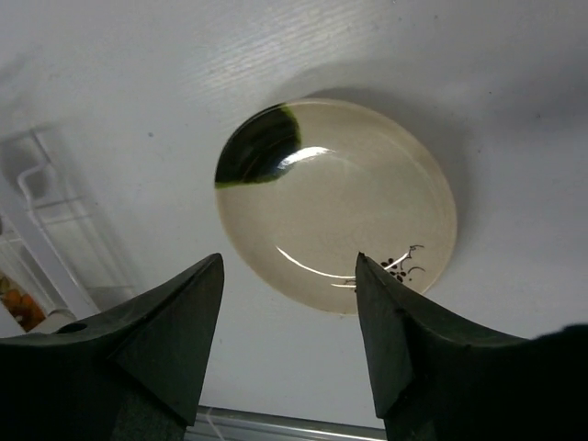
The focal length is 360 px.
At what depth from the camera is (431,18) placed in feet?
0.563

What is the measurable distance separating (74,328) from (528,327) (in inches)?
10.01

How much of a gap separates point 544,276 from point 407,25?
0.162 meters

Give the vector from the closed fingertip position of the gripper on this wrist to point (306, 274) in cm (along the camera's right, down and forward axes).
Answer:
(0.9, 2.4, 12.4)

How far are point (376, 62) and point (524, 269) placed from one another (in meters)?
0.149

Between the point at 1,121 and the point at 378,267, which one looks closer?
the point at 378,267

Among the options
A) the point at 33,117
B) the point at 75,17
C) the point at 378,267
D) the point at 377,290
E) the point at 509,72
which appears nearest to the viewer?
the point at 377,290

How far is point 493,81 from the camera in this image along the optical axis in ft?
0.571

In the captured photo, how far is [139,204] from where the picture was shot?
12.31 inches

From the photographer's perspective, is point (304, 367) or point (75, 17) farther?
point (304, 367)

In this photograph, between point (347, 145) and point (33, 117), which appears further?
point (33, 117)

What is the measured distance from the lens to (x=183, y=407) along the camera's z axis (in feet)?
0.322

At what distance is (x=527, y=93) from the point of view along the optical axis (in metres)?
0.171

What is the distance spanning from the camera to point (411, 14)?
17.3 centimetres

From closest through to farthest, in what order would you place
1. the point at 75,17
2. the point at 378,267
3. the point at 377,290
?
1. the point at 377,290
2. the point at 378,267
3. the point at 75,17

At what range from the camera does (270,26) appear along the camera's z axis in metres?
0.201

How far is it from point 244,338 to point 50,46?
291 mm

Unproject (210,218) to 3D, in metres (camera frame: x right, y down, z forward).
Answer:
(-0.072, 0.000, 0.289)

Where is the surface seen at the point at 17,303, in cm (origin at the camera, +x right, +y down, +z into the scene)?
(-29.1, 8.7, 36.6)

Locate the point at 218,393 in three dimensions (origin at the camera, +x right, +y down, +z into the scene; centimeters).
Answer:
(-9.8, 20.6, 42.2)

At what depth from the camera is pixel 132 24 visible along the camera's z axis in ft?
0.759

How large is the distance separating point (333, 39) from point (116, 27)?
0.496 ft

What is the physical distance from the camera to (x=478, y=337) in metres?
0.067

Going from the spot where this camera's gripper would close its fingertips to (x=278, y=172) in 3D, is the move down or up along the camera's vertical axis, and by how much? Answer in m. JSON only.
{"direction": "up", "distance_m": 0.049}

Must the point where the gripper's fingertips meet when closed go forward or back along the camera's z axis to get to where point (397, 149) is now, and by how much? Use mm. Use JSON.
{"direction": "forward", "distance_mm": 51}

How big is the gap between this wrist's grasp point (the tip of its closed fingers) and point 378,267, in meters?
0.040

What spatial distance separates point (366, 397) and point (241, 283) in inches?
6.06
